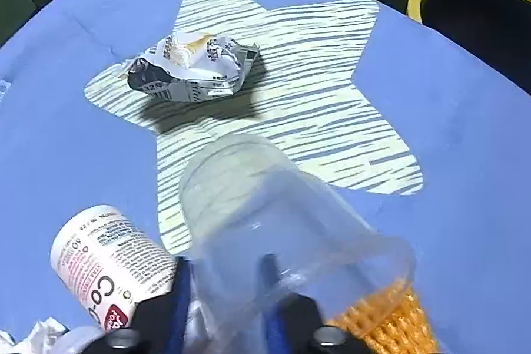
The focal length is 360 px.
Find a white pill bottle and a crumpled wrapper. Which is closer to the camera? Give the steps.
White pill bottle: at (111, 259), depth: about 14.6 cm
Crumpled wrapper: at (193, 68), depth: about 19.5 cm
Compare the depths: 14.6 < 19.5
Answer: white pill bottle
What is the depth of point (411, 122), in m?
0.183
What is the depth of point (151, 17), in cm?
26.5
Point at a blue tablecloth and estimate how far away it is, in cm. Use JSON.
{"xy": [517, 241], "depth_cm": 14.1}
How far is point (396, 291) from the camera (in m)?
0.135
